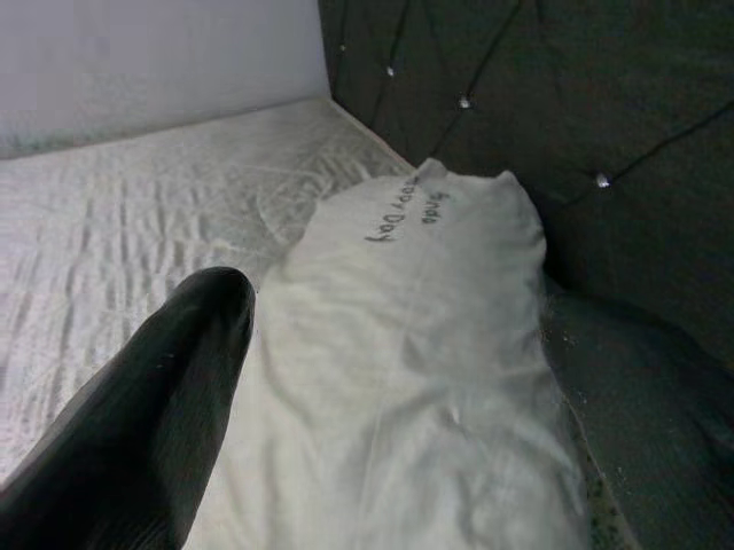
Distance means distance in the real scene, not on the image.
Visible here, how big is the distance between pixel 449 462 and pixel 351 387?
0.087m

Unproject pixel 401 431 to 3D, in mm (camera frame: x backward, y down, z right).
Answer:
(-318, 108, 22)

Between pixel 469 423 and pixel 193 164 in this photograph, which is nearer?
pixel 469 423

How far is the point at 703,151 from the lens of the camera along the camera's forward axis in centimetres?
41.3

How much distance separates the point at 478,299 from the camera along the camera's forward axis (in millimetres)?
420

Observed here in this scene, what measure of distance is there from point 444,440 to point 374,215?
0.285 meters

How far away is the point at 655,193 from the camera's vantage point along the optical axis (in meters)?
0.468

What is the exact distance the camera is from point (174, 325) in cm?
7.5

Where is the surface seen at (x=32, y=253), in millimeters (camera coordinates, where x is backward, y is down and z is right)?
(-816, -36, -595)

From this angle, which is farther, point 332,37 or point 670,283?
point 332,37

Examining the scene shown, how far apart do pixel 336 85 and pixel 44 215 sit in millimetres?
761

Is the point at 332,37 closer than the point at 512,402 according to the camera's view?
No

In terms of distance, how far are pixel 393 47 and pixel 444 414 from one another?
773mm

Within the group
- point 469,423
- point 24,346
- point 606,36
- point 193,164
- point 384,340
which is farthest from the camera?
point 193,164

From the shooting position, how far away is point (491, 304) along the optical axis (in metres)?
0.421

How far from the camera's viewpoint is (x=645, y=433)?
0.069 metres

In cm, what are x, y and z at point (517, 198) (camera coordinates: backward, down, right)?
(-59.8, -9.7, 19.1)

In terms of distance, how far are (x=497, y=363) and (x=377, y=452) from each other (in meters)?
0.123

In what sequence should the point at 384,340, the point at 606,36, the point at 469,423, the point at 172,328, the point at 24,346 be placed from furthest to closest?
the point at 24,346 > the point at 606,36 > the point at 384,340 > the point at 469,423 > the point at 172,328

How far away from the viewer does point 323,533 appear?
289 mm

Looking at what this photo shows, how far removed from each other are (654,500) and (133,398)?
7.5 cm

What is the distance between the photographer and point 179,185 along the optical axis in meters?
0.982

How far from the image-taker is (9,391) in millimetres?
577
